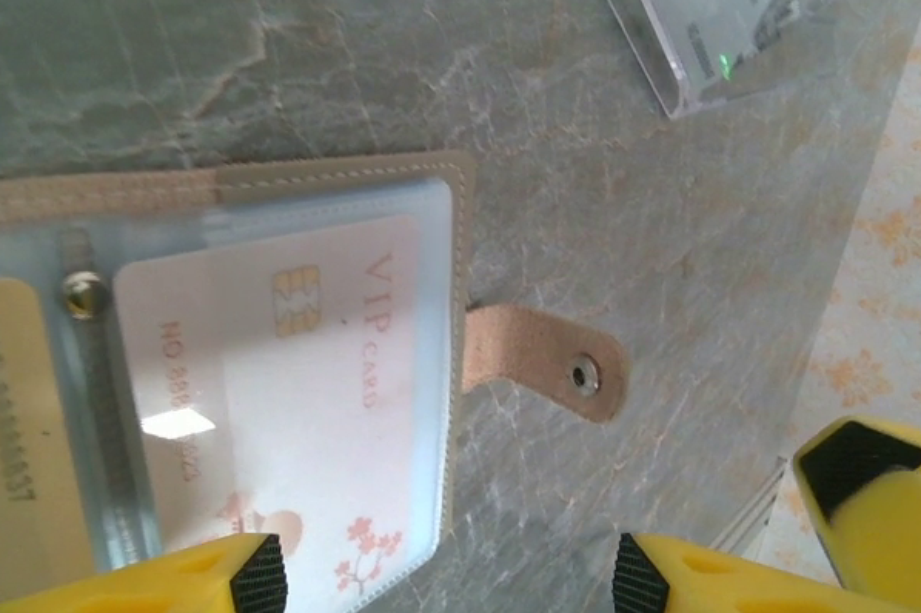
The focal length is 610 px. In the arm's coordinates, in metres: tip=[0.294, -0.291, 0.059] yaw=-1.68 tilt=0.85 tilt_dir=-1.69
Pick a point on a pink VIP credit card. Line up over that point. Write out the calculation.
Pink VIP credit card: at (310, 427)
Going straight down, the gripper lands at: (309, 468)
Gap right in the picture ≈ 0.001 m
Gap up in the picture ≈ 0.008 m
Picture right, in the arm's axes = (cos(yaw), sin(yaw)) = (cos(-1.68), sin(-1.68)) = (-0.109, -0.994)
Picture up, in the arm's axes = (-sin(yaw), cos(yaw)) = (0.994, -0.109)
Move = gap right × picture right + gap up × picture up = 0.001 × (-0.109, -0.994) + 0.008 × (0.994, -0.109) = (0.008, -0.002) m
New position = tip + move = (0.294, -0.291) + (0.008, -0.002) = (0.302, -0.293) m
Length of the move = √(0.008² + (-0.002)²) = 0.008 m
Lined up before moving (within 0.02 m)? 0.008 < 0.02, so yes
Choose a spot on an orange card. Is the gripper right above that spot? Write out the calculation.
Orange card: at (0, 444)
Going straight down, the gripper lands at: (309, 468)
Gap right in the picture ≈ -0.043 m
Gap up in the picture ≈ 0.028 m
Picture right, in the arm's axes = (cos(yaw), sin(yaw)) = (cos(-1.68), sin(-1.68)) = (-0.109, -0.994)
Picture up, in the arm's axes = (-sin(yaw), cos(yaw)) = (0.994, -0.109)
Move = gap right × picture right + gap up × picture up = -0.043 × (-0.109, -0.994) + 0.028 × (0.994, -0.109) = (0.033, 0.040) m
New position = tip + move = (0.294, -0.291) + (0.033, 0.040) = (0.327, -0.251) m
Length of the move = √(0.033² + 0.040²) = 0.052 m
Lined up (within 0.02 m)? 0.052 ≥ 0.02, so no
